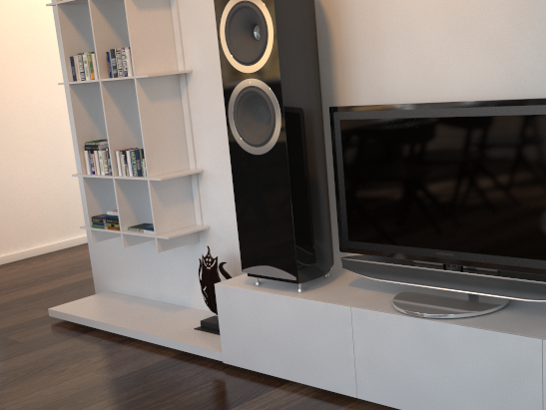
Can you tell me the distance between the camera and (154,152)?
3.57 metres

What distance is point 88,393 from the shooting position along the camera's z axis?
3.10 m

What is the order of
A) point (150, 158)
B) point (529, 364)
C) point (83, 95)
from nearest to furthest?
point (529, 364)
point (150, 158)
point (83, 95)

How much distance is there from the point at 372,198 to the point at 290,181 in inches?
10.6

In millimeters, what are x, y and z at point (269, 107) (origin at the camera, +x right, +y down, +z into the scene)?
(-14, -310, 2881)

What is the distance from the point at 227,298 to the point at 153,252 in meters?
0.95

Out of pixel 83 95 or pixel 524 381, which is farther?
pixel 83 95

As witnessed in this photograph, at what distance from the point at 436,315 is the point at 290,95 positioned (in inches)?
33.1

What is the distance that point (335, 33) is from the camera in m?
3.05

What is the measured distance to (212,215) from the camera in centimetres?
368

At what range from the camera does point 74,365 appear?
11.2 feet

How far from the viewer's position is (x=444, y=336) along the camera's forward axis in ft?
8.22

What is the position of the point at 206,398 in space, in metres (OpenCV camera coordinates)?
(-0.23, 0.66, 2.96)

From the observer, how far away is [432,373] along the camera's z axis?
2.56m

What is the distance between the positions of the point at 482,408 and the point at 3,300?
2.92 m

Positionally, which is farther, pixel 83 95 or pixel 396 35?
pixel 83 95

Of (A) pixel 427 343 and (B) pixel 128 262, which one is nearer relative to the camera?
(A) pixel 427 343

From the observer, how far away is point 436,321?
2.52 meters

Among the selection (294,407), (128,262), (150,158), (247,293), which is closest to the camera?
(294,407)

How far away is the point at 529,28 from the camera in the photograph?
8.41ft

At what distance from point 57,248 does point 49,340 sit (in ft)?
6.79

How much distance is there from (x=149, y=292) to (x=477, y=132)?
2.05 meters

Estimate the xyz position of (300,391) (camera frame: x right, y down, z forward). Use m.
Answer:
(0.10, 0.63, 2.95)
